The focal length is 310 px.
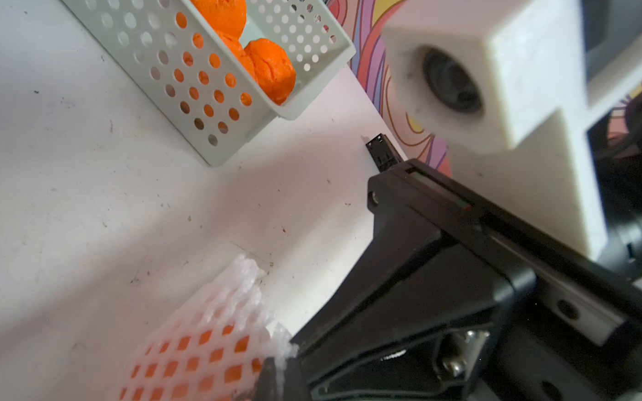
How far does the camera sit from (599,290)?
0.335 feet

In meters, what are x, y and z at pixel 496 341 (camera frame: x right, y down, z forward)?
(0.062, 0.047, 0.120)

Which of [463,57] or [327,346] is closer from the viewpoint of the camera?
[463,57]

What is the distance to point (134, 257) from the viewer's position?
0.528ft

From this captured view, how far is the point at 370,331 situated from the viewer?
0.109 metres

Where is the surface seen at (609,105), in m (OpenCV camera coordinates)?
(0.065, -0.020, 0.081)

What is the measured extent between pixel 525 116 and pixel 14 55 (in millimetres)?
245

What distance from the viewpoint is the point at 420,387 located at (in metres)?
0.130

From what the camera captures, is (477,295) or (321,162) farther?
(321,162)

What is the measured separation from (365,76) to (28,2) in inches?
22.80

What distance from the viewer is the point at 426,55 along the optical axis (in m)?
0.077

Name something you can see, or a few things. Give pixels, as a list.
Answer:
- mesh (184, 389)

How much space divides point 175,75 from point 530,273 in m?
0.215

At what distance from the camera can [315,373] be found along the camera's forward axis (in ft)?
0.351

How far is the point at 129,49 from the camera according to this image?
198 mm

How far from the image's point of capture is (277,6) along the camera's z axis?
385mm

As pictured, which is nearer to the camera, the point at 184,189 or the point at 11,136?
the point at 11,136

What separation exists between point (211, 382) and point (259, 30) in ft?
1.319
